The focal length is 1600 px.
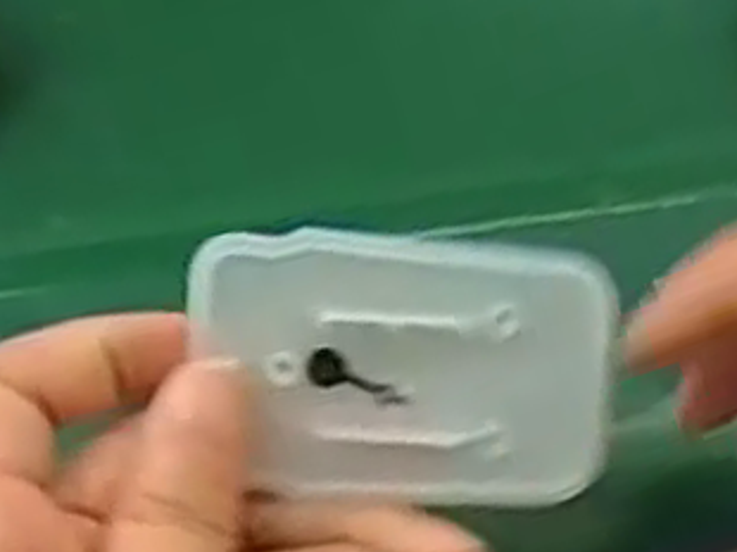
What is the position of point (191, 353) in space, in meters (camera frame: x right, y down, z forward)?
(-0.029, 0.013, 0.264)

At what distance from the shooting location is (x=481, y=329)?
0.263 m

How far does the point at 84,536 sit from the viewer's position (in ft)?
0.836

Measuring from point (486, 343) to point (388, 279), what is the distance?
19 millimetres

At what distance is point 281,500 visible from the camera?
0.268 metres

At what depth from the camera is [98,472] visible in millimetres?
263

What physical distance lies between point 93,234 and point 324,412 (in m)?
0.116

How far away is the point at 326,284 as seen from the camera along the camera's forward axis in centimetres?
26.3

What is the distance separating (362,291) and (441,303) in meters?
0.013

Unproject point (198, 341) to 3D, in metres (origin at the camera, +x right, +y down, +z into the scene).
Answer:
(-0.028, 0.011, 0.264)

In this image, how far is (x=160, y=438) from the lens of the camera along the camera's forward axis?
25.6 cm

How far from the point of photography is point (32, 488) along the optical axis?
0.249 metres

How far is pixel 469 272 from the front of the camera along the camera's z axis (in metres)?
0.261

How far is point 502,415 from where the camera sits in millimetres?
267

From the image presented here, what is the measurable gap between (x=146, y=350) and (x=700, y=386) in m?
0.096

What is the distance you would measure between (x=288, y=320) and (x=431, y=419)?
1.15 inches

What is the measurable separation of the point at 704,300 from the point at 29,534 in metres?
0.111

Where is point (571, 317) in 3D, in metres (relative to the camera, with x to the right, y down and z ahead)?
(0.033, 0.007, 0.263)
